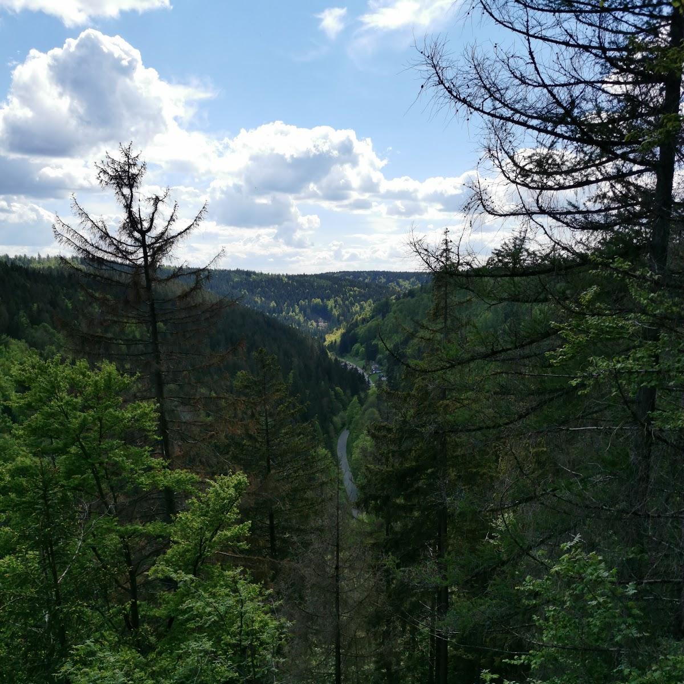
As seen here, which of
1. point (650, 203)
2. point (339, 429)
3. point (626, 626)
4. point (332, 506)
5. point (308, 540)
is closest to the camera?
point (626, 626)

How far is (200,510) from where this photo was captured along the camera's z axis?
7.61 meters

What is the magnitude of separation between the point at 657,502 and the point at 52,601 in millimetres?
6825

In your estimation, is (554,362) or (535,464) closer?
(554,362)

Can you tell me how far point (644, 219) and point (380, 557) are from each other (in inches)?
468

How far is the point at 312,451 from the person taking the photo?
22344mm

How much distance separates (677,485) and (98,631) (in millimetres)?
7437

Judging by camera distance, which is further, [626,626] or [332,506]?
[332,506]

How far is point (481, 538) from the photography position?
11.9 meters

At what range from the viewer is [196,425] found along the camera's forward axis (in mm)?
11141

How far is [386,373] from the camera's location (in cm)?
6303

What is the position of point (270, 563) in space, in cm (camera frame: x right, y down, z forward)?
(-248, 767, 1548)

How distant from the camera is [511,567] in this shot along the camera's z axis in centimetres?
779

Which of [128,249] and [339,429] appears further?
[339,429]

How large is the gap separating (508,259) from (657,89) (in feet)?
7.12

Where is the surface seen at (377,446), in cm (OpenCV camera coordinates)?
(111, 330, 1409)

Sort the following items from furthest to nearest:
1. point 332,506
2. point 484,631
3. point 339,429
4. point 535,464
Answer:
point 339,429
point 332,506
point 535,464
point 484,631

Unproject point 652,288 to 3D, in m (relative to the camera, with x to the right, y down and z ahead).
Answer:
(3.18, -0.55, 4.57)

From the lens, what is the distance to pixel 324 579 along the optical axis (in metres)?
11.5

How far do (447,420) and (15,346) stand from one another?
65.6 m

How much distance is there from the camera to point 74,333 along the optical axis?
1016cm

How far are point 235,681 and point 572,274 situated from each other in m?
7.62

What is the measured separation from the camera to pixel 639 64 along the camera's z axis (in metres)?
4.41
